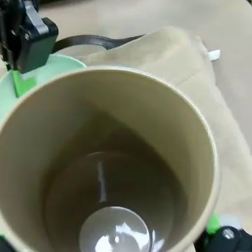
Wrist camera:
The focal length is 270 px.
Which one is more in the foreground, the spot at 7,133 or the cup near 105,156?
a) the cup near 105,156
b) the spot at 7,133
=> b) the spot at 7,133
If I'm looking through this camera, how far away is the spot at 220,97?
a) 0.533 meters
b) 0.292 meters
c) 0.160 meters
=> b) 0.292 meters
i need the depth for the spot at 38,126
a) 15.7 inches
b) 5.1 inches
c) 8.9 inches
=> b) 5.1 inches
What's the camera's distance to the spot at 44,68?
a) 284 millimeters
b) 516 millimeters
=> a) 284 millimeters
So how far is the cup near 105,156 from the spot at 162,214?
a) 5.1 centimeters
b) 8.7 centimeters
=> a) 5.1 centimeters
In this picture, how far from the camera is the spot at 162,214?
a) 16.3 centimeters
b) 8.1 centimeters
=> a) 16.3 centimeters
